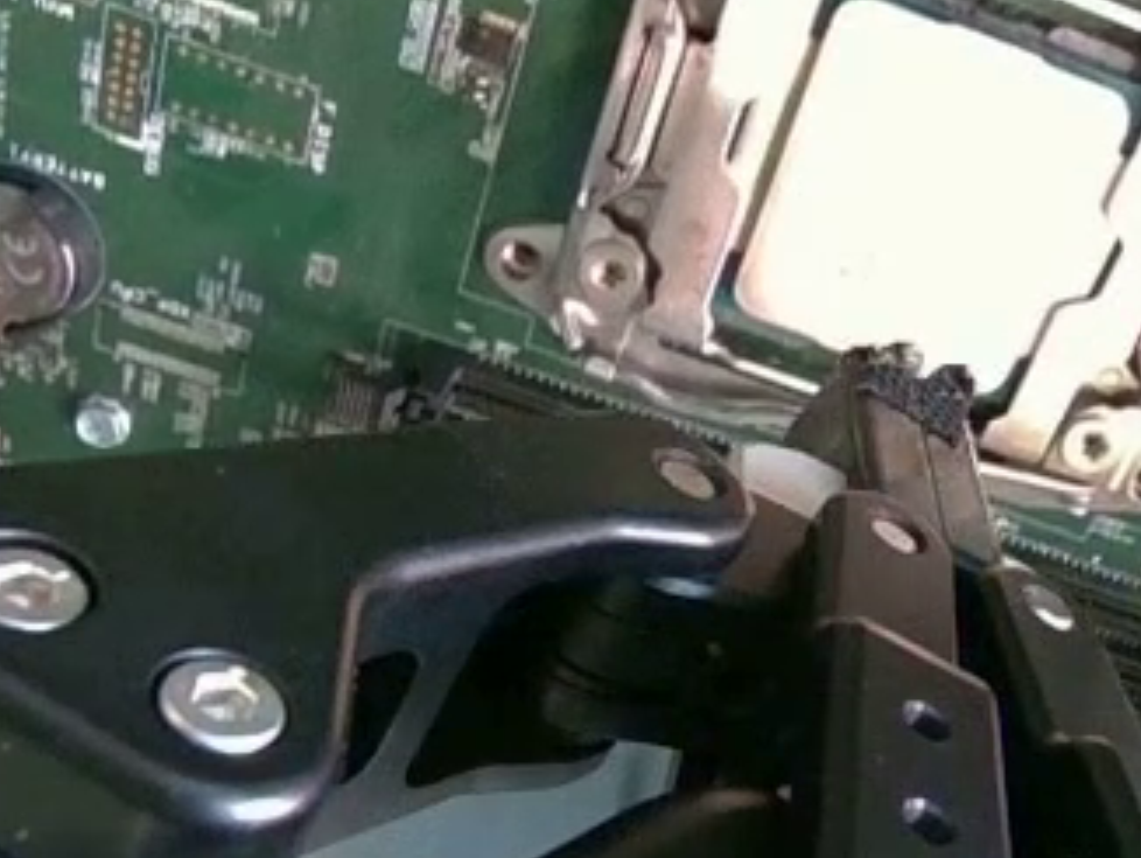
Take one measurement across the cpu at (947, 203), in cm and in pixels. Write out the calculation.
Real size: about 4.3 cm
Opposite edges: (784, 148), (1106, 257)
Apparent size = sqrt((1106 - 784)^2 + (257 - 148)^2) = 340 px
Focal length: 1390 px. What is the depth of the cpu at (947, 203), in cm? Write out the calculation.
Depth = focal length * real size / apparent size = 1390 * 4.3 / 340 = 17.6 cm
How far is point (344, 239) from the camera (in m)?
0.188
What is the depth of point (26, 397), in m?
0.203
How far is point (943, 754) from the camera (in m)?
0.091
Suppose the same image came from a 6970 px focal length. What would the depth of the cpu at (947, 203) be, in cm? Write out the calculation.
Depth = focal length * real size / apparent size = 6970 * 4.3 / 340 = 88.2 cm
